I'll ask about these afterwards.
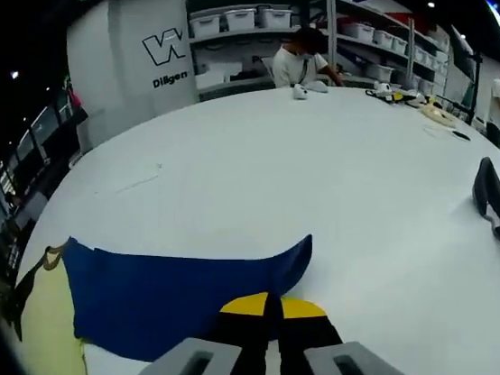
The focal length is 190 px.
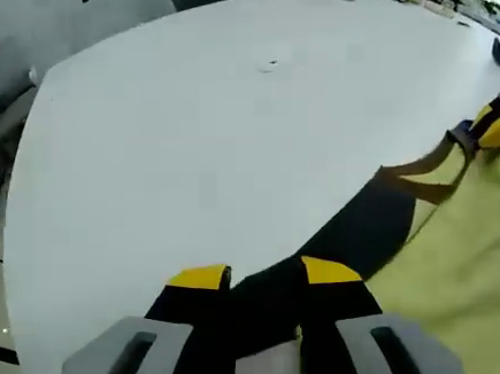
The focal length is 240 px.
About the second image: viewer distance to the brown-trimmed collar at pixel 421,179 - 19 centimeters
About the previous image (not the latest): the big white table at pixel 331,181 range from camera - 25 centimeters
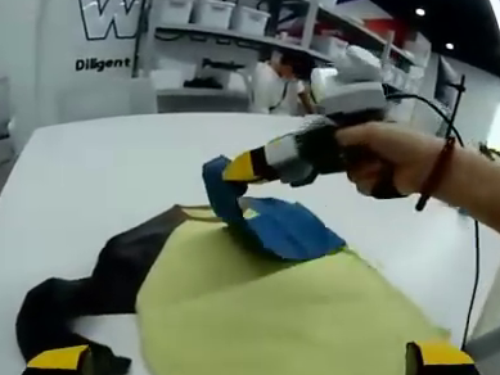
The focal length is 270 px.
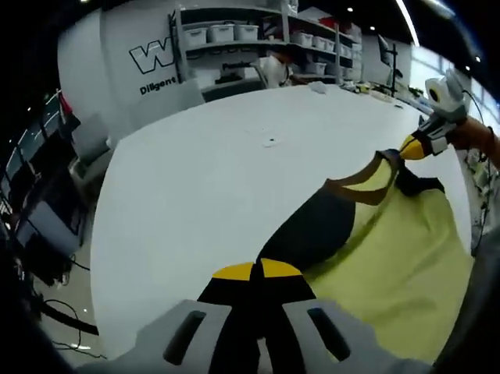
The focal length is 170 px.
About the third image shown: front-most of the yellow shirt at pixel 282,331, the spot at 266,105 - the yellow shirt at pixel 282,331
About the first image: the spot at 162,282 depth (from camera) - 16 centimeters
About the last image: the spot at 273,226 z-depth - 22 centimeters
